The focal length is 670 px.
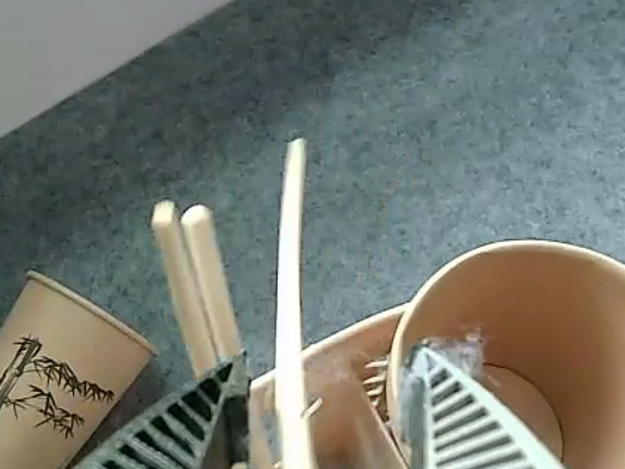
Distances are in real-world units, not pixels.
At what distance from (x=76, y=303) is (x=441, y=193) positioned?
22.0cm

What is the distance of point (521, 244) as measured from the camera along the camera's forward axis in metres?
0.17

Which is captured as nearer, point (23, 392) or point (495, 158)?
point (23, 392)

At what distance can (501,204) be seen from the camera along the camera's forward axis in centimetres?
39.9

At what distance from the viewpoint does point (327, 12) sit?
1.576 ft

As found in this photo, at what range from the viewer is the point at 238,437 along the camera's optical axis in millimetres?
122

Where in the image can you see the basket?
(349,345)

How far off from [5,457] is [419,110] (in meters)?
0.31

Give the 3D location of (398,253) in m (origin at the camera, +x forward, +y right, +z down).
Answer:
(0.384, 0.049, 0.011)

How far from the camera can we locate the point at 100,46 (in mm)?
435

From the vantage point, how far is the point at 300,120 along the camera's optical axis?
0.43 meters

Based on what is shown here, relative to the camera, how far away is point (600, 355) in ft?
0.64

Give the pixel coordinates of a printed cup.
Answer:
[34,394]

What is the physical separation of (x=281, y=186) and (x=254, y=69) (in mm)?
97

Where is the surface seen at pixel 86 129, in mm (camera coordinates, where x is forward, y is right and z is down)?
(430, -145, -67)

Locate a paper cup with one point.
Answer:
(554, 361)

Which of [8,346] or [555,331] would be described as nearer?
[555,331]

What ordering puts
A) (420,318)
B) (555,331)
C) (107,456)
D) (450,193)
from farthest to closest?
(450,193) > (555,331) > (420,318) > (107,456)

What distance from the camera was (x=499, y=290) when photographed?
0.19m

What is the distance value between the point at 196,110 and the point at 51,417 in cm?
22.3
